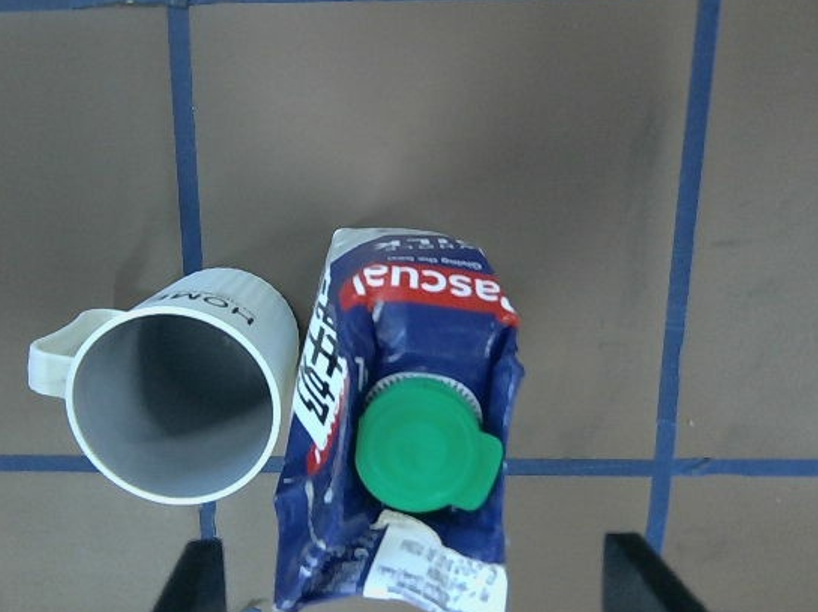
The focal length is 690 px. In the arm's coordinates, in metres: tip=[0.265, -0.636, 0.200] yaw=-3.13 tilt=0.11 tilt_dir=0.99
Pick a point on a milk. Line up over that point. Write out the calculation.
Milk: at (402, 443)
Where the gripper would land: (411, 542)
Error right in the picture ≈ -0.002 m
Error up in the picture ≈ 0.026 m
Picture right, in the arm's axes = (cos(yaw), sin(yaw)) = (cos(-3.13), sin(-3.13)) = (-1.000, -0.012)
Picture up, in the arm's axes = (-sin(yaw), cos(yaw)) = (0.012, -1.000)
Move = error right × picture right + error up × picture up = -0.002 × (-1.000, -0.012) + 0.026 × (0.012, -1.000) = (0.002, -0.026) m
Target = tip + move = (0.265, -0.636) + (0.002, -0.026) = (0.267, -0.662) m
Distance to move = √(0.002² + (-0.026)²) = 0.026 m
Already lined up (within 0.02 m)? 0.026 ≥ 0.02, so no
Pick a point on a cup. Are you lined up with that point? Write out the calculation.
Cup: at (176, 405)
Where the gripper would land: (411, 542)
Error right in the picture ≈ -0.115 m
Error up in the picture ≈ -0.022 m (measured in the arm's xy plane; from this camera angle, the point appears above the landing spot)
Picture right, in the arm's axes = (cos(yaw), sin(yaw)) = (cos(-3.13), sin(-3.13)) = (-1.000, -0.012)
Picture up, in the arm's axes = (-sin(yaw), cos(yaw)) = (0.012, -1.000)
Move = error right × picture right + error up × picture up = -0.115 × (-1.000, -0.012) + (-0.022) × (0.012, -1.000) = (0.115, 0.023) m
Target = tip + move = (0.265, -0.636) + (0.115, 0.023) = (0.380, -0.613) m
Distance to move = √(0.115² + 0.023²) = 0.117 m
Lined up (within 0.02 m)? 0.117 ≥ 0.02, so no
